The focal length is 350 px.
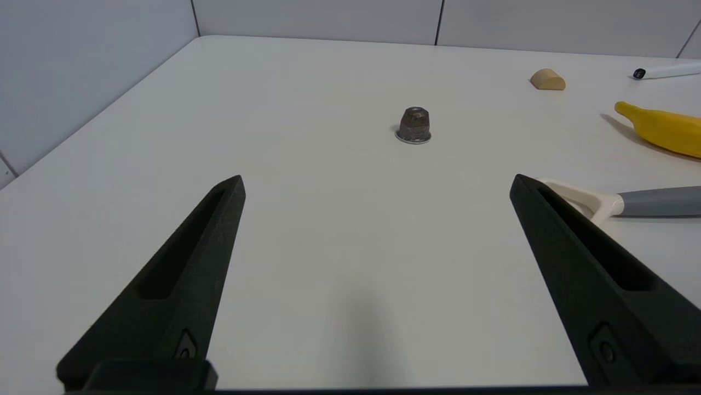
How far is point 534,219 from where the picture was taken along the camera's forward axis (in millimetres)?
105

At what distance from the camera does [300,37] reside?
59.7cm

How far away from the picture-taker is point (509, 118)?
402mm

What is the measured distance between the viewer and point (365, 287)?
8.87 inches

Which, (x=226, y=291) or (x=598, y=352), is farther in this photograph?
(x=226, y=291)

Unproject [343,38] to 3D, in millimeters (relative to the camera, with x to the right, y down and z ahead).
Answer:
(-21, -276, 595)

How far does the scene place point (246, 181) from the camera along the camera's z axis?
11.94 inches

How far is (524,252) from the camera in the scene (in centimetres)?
25.0

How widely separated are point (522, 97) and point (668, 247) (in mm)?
250

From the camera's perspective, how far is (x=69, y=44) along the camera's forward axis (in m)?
0.340

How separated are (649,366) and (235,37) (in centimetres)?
66.6

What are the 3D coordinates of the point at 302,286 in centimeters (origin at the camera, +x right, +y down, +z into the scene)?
(-3.4, 5.3, 22.5)

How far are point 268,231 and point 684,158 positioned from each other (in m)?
0.407

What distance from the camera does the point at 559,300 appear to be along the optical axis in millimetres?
94

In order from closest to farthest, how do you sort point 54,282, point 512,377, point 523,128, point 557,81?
point 512,377 < point 54,282 < point 523,128 < point 557,81

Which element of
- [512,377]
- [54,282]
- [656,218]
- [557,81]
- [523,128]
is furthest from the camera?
[557,81]

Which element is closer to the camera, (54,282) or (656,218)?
(54,282)

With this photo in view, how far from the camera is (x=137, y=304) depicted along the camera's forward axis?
0.233 ft

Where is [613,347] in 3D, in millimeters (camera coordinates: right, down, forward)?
(54, 31, 74)

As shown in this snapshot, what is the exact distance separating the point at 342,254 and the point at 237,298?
0.074m

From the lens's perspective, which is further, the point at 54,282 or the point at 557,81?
the point at 557,81

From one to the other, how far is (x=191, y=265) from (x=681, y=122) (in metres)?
0.448

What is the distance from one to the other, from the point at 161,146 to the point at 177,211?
0.105 meters
